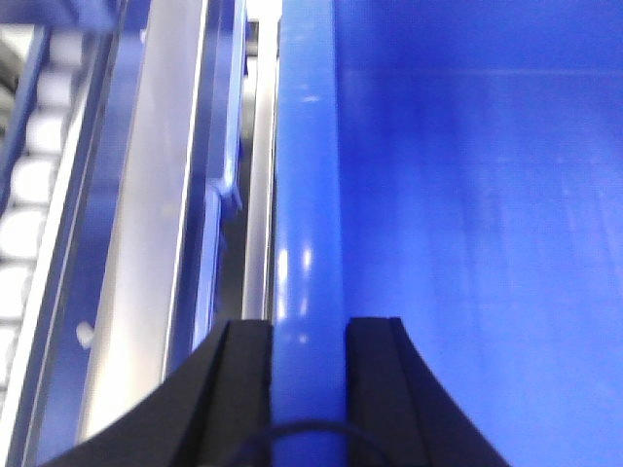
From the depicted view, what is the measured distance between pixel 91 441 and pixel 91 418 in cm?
18.0

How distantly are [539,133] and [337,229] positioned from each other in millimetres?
240

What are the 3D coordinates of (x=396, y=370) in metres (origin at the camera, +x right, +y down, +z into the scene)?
(0.018, 0.029, 0.089)

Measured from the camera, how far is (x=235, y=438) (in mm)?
75

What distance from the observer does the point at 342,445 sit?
0.077 meters

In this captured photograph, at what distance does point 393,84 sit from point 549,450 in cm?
23.0

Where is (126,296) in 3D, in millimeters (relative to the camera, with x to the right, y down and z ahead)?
(-90, 44, 252)

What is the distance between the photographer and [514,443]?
0.257 metres

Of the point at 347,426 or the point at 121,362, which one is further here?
the point at 121,362

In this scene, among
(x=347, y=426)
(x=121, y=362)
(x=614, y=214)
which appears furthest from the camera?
(x=614, y=214)

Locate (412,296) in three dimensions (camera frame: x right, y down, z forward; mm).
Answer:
(61, 46, 261)

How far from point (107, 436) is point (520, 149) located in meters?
0.288

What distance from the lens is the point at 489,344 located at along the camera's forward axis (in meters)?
0.252

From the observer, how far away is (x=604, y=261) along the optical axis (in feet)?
0.950

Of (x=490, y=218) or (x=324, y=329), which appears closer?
(x=324, y=329)

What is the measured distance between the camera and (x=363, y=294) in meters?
0.281

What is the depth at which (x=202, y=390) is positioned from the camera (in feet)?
0.265

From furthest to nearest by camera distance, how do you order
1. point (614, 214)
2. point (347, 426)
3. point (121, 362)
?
point (614, 214) → point (121, 362) → point (347, 426)

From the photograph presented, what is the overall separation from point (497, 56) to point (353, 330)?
272 millimetres

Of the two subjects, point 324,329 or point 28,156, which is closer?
point 324,329

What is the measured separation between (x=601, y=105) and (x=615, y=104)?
0.037ft

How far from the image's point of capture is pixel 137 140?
0.288m

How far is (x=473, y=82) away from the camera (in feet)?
1.058
